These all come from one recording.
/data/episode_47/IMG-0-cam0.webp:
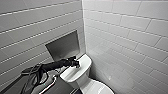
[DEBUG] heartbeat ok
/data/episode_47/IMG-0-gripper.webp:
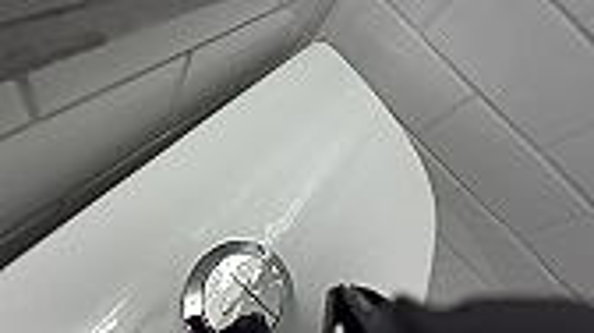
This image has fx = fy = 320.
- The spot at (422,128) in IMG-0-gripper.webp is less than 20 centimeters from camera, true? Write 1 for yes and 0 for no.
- 0
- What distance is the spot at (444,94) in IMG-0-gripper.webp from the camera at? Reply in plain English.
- As far as I can tell, the spot at (444,94) in IMG-0-gripper.webp is 30.7 centimeters from the camera.
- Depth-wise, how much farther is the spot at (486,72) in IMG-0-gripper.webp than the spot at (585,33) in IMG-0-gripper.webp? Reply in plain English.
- Behind the spot at (585,33) in IMG-0-gripper.webp, at a greater camera distance, sits the spot at (486,72) in IMG-0-gripper.webp, by 5.2 centimeters.
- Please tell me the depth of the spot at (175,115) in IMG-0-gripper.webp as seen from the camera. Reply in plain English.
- The spot at (175,115) in IMG-0-gripper.webp has a depth from the camera of 23.3 centimeters.
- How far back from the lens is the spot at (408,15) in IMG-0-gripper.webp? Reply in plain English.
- Along the camera's viewing axis, the spot at (408,15) in IMG-0-gripper.webp is 29.7 centimeters out.
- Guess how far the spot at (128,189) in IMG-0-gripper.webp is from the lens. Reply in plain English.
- The spot at (128,189) in IMG-0-gripper.webp lies at roughly 18.4 centimeters from the camera.
